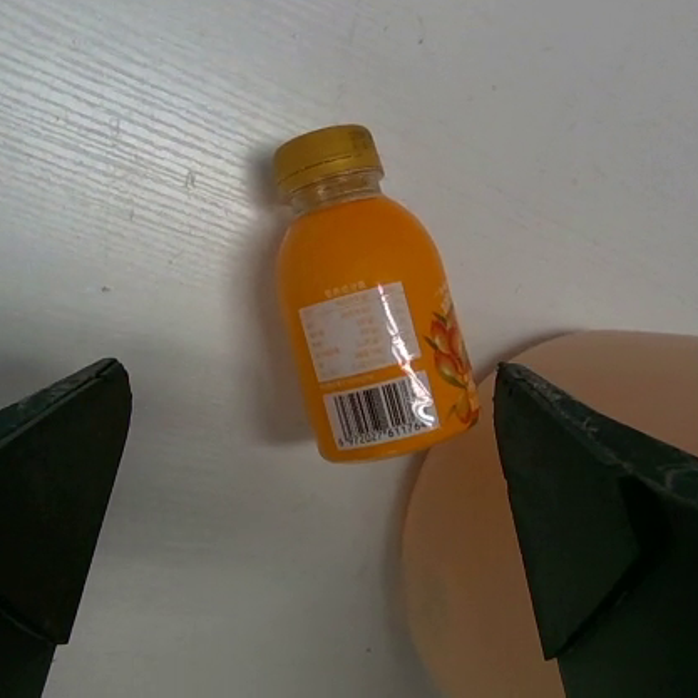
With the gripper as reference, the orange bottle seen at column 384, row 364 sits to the right.
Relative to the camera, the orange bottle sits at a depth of 22 centimeters.
